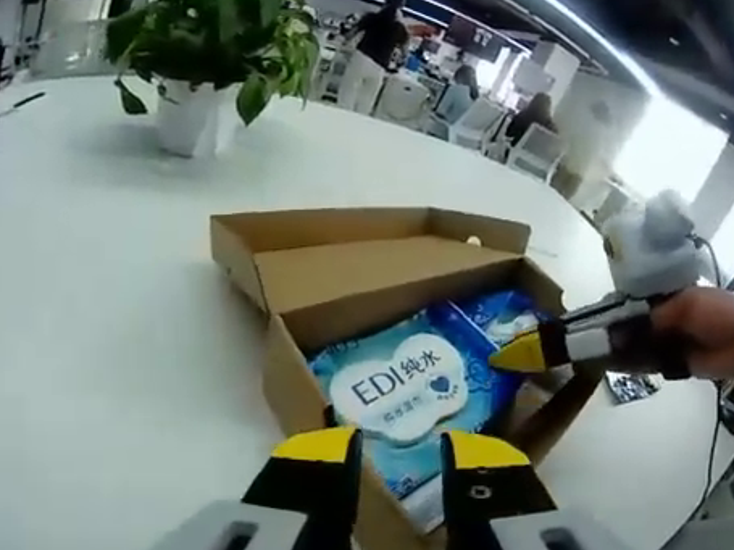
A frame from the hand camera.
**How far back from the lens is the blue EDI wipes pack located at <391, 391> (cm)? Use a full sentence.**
From the viewpoint of this photo, the blue EDI wipes pack located at <391, 391> is 22.5 centimetres away.

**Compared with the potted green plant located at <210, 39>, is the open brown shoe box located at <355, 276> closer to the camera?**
Yes

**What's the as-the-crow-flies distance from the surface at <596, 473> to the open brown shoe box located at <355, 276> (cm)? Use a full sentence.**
The vector from the surface at <596, 473> to the open brown shoe box located at <355, 276> has a length of 31.7 centimetres.

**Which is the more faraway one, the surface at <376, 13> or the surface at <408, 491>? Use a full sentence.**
Out of the surface at <376, 13> and the surface at <408, 491>, the one further from the camera is the surface at <376, 13>.

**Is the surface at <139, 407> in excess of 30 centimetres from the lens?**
No

